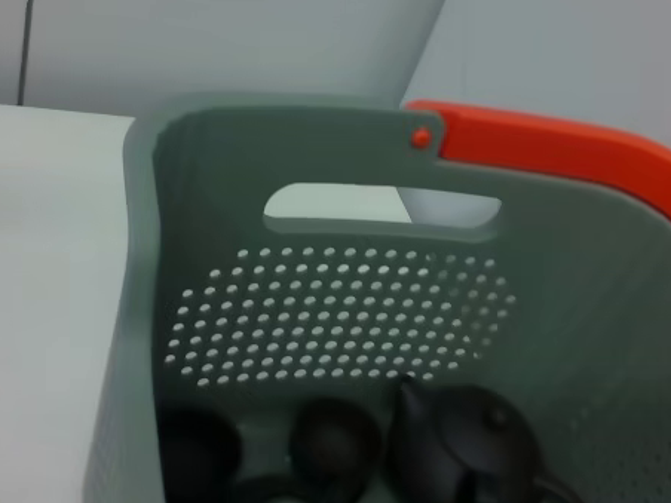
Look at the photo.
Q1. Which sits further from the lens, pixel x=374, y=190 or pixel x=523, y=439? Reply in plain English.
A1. Between pixel x=523, y=439 and pixel x=374, y=190, the object deeper in the scene is pixel x=374, y=190.

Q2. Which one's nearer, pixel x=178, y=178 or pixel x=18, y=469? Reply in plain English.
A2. Of pixel x=178, y=178 and pixel x=18, y=469, the camera is closer to pixel x=178, y=178.

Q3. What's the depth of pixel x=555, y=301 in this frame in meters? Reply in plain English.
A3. The depth of pixel x=555, y=301 is 0.44 meters.

